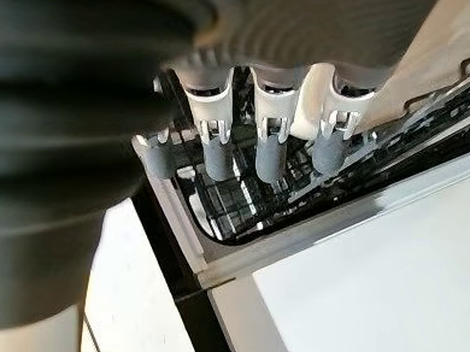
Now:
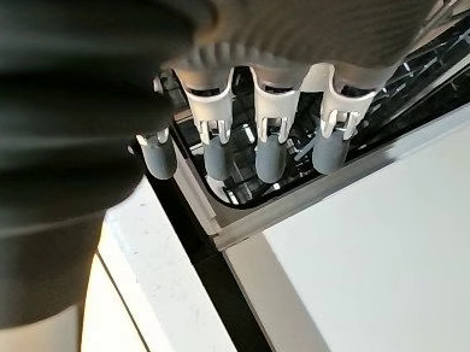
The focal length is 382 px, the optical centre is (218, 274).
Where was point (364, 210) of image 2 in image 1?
[352, 257]
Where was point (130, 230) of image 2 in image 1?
[112, 264]
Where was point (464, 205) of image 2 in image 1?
[447, 260]
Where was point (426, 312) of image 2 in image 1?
out of view
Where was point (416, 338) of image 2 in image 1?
out of view
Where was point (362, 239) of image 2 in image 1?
[349, 287]
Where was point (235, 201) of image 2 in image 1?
[222, 237]
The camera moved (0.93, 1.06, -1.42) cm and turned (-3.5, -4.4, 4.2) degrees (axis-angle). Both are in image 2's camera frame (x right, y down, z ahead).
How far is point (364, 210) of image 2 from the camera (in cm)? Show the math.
Match in image 1: (352, 257)
Lens distortion: small
With the camera's turn undone = (352, 257) rotated by (3.5, 4.4, -4.2) degrees = (384, 221)
Shift in x = 384 - 364 = 20 px
Pixels from centre = 384 - 218 = 166 px
Depth = (focal length * move right - pixels from centre * move ahead) / shift = (382 * 0.93 - 166 * (-1.42)) / 20 = (355.26 - (-235.72)) / 20 = 590.98 / 20 = 29.5 cm
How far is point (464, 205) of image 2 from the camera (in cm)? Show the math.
Match in image 1: (447, 260)
Lens distortion: small
With the camera's turn undone = (447, 260) rotated by (3.5, 4.4, -4.2) degrees = (488, 216)
Shift in x = 488 - 464 = 24 px
Pixels from centre = 488 - 218 = 270 px
Depth = (focal length * move right - pixels from centre * move ahead) / shift = (382 * 0.93 - 270 * (-1.42)) / 24 = (355.26 - (-383.4)) / 24 = 738.66 / 24 = 30.8 cm
